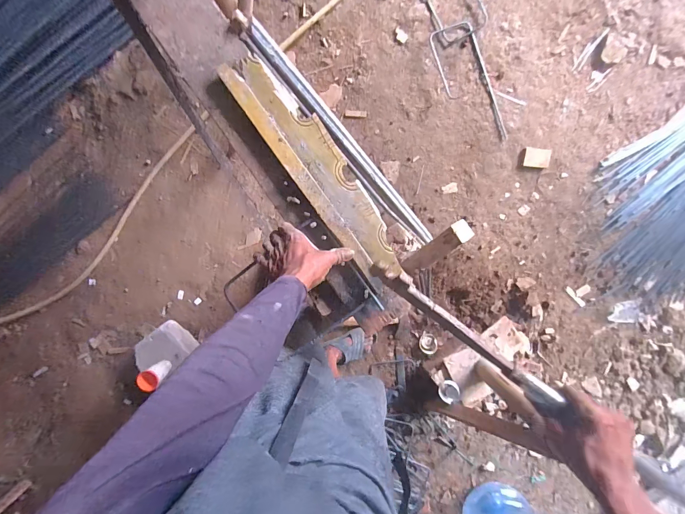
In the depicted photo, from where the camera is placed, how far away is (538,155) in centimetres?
127.1

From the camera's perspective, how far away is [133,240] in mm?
1421

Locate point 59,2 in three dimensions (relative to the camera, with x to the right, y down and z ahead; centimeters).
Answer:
(-146.1, -131.3, 172.9)

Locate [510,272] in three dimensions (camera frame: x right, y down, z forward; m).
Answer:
(0.659, 0.061, 1.314)

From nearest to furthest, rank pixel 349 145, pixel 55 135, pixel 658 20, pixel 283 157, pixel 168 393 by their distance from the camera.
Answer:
1. pixel 168 393
2. pixel 283 157
3. pixel 349 145
4. pixel 658 20
5. pixel 55 135

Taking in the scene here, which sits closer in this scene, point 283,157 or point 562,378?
point 283,157

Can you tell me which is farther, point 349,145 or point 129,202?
point 129,202

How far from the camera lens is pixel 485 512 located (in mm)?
1488

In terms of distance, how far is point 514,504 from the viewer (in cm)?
143.9

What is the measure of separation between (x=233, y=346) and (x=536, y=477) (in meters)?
1.679

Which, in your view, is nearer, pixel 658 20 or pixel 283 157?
pixel 283 157

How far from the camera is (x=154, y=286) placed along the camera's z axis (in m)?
1.449

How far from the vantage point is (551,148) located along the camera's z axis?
126.6 centimetres

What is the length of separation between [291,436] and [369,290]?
0.798ft

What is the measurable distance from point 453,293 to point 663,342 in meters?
0.916

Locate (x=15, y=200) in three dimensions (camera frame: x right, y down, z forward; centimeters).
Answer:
(-155.1, -26.8, 159.0)

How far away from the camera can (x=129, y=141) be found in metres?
1.423

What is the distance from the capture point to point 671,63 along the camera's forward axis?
130.7 centimetres

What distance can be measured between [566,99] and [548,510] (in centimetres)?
177.0

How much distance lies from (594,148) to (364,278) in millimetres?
1276

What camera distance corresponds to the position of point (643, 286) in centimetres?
134.4

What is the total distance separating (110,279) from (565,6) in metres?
2.085

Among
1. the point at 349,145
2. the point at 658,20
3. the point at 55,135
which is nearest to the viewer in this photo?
the point at 349,145
